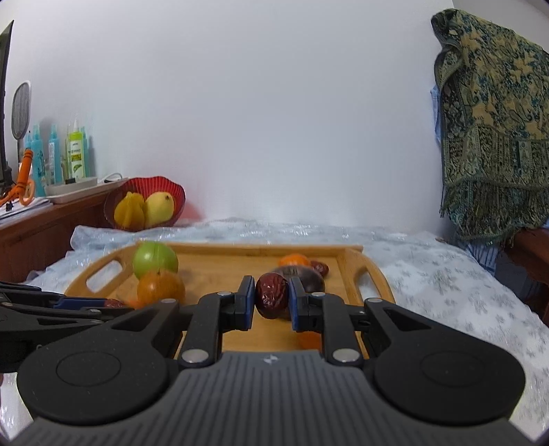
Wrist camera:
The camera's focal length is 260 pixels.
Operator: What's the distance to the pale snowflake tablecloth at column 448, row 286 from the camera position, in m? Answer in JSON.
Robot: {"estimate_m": 0.308}
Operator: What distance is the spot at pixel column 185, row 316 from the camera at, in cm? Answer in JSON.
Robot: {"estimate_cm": 8.7}
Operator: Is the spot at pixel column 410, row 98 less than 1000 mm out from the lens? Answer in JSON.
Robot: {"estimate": true}
